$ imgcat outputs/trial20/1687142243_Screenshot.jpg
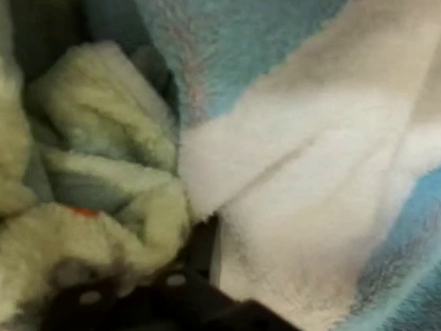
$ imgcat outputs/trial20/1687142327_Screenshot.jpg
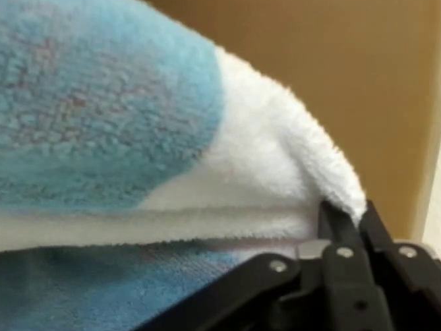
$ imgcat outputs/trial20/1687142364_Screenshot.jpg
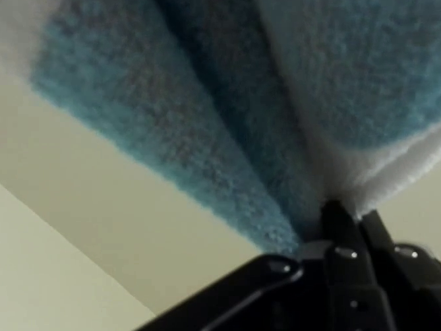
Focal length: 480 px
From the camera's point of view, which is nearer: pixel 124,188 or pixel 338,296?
Pixel 338,296.
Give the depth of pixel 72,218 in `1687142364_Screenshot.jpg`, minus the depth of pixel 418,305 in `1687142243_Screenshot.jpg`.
0.656 metres.
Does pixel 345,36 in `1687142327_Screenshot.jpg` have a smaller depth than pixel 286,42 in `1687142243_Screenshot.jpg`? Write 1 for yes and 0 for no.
0
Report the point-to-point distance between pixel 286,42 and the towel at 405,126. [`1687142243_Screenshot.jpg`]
Roughly 0.055 metres.
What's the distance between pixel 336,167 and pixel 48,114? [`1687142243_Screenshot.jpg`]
Roughly 0.088 metres.
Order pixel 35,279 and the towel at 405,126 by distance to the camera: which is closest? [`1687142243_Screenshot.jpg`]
Pixel 35,279.
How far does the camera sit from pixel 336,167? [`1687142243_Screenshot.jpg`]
Roughly 0.156 metres.
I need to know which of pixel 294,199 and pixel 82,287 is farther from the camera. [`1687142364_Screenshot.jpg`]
Pixel 82,287.
